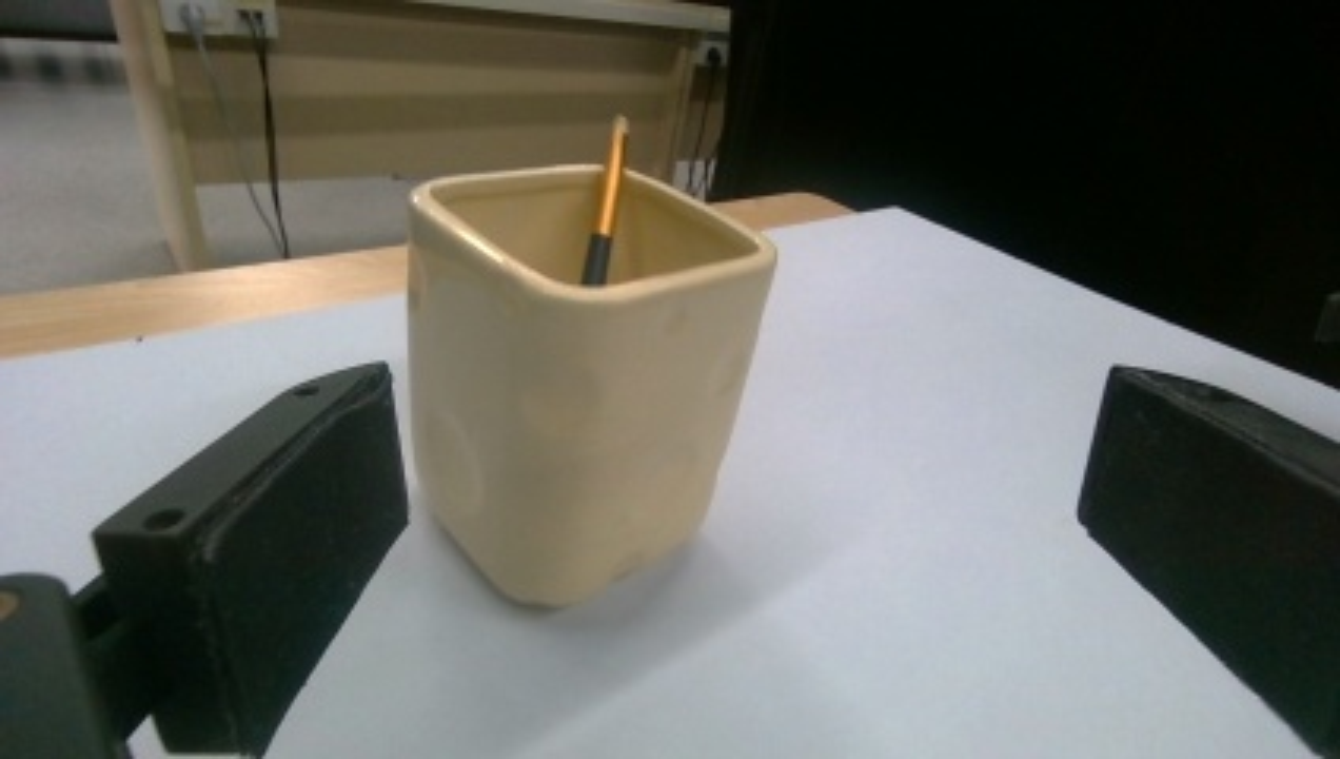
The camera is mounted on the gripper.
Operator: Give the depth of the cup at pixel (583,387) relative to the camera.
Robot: Around 16.4 centimeters
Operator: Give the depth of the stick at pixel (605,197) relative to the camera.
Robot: Around 22.4 centimeters
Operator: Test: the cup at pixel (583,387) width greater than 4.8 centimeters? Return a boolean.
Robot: True
